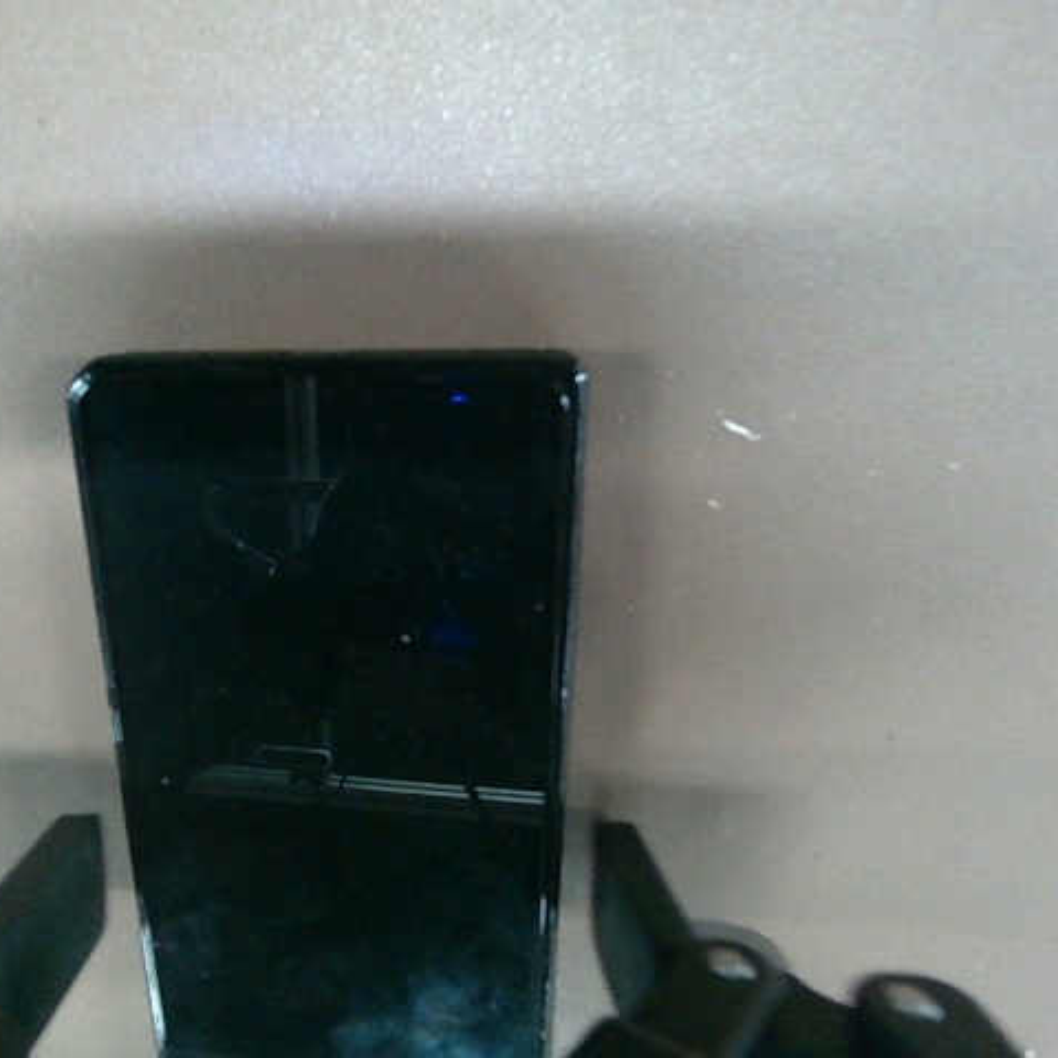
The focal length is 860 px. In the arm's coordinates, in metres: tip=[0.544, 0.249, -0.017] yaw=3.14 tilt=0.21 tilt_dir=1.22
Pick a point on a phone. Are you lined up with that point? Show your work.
Phone: pixel (331, 538)
Where the gripper would land: (357, 842)
Error right in the image ≈ 0.002 m
Error up in the image ≈ 0.070 m
Image right, in the arm's axes = (cos(yaw), sin(yaw)) = (cos(3.14), sin(3.14)) = (-1.000, 0.002)
Image up, in the arm's axes = (-sin(yaw), cos(yaw)) = (-0.002, -1.000)
Move = error right × image right + error up × image up = 0.002 × (-1.000, 0.002) + 0.070 × (-0.002, -1.000) = (-0.002, -0.070) m
New position = tip + move = (0.544, 0.249) + (-0.002, -0.070) = (0.542, 0.179) m
Length of the move = √((-0.002)² + (-0.070)²) = 0.070 m
Lined up (within 0.02 m)? 0.070 ≥ 0.02, so no
